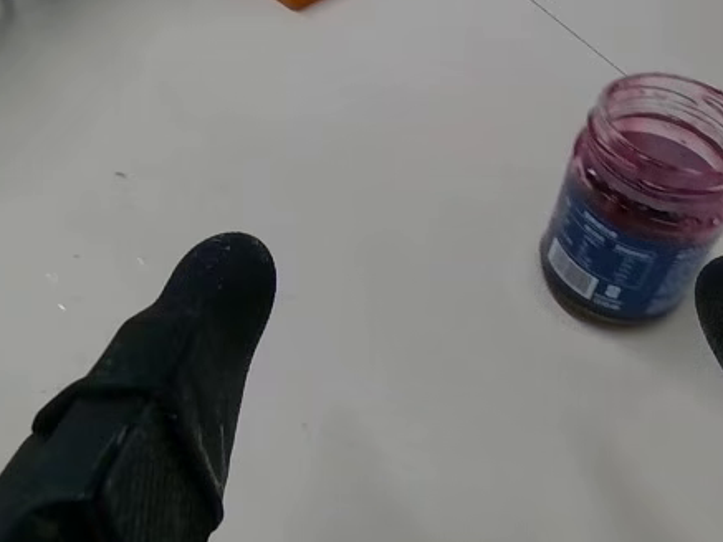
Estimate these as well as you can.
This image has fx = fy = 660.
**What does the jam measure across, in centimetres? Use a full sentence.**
For the jam, the width is 5.2 cm.

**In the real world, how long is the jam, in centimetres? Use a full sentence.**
The overall length of the jam works out to 8.7 cm.

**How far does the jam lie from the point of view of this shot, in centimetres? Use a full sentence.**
Looking through the camera, the jam is about 19.4 cm away.

